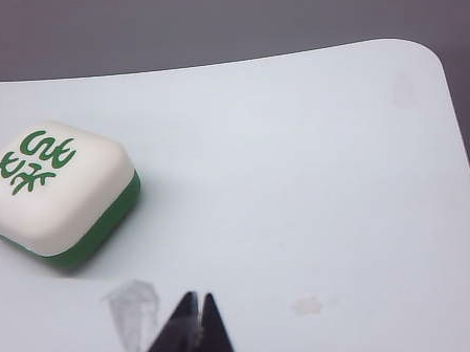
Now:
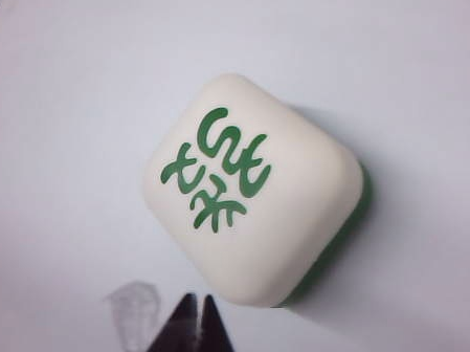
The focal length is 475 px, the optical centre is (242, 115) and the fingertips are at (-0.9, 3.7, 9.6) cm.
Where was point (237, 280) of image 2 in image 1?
[45, 211]
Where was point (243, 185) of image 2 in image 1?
[54, 163]
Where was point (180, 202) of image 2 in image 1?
[1, 184]
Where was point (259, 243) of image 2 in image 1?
[63, 191]
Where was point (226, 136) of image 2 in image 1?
[43, 143]
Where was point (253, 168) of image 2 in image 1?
[62, 153]
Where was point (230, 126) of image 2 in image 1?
[47, 137]
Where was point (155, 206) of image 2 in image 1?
out of view
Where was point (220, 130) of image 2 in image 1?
[38, 141]
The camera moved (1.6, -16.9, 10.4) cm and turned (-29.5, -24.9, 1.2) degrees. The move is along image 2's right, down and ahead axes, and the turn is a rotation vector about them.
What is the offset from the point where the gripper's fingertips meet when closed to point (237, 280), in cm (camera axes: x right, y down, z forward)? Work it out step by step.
In image 1: (45, 211)
Lens distortion: small
Without the rotation = (45, 211) rotated by (29.5, 24.9, -1.2) degrees = (263, -40)
Shift in y = -40 − 280 = -320 px
Pixels from centre = -40 − 115 = -155 px
Depth = (focal length × move down − pixels from centre × move ahead) / shift = (475 × (-16.9) − (-155) × 10.4) / (-320) = (-8027.5 − (-1612)) / (-320) = -6415.5 / (-320) = 20.0 cm
Right of the camera = (x − centre x) × depth / focal length = (237 − 242) × 20.0 / 475 = -0.2 cm
Down from the camera = (y − centre y) × depth / focal length = (280 − 115) × 20.0 / 475 = 6.9 cm
From the fingertips = (right, down, depth) − fingertips = (-0.2, 6.9, 20.0) − (-0.9, 3.7, 9.6) = (0.7, 3.2, 10.4) cm
Between the fingers? no
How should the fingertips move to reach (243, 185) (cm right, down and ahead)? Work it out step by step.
In image 1: (54, 163)
Lens distortion: small
Without the rotation = (54, 163) rotated by (29.5, 24.9, -1.2) degrees = (266, -90)
Shift in y = -90 − 185 = -275 px
Pixels from centre = -90 − 115 = -205 px
Depth = (focal length × move down − pixels from centre × move ahead) / shift = (475 × (-16.9) − (-205) × 10.4) / (-275) = (-8027.5 − (-2132)) / (-275) = -5895.5 / (-275) = 21.4 cm
Right of the camera = (x − centre x) × depth / focal length = (243 − 242) × 21.4 / 475 = 0.0 cm
Down from the camera = (y − centre y) × depth / focal length = (185 − 115) × 21.4 / 475 = 3.2 cm
From the fingertips = (right, down, depth) − fingertips = (0.0, 3.2, 21.4) − (-0.9, 3.7, 9.6) = (0.9, -0.5, 11.8) cm
Between the fingers? no
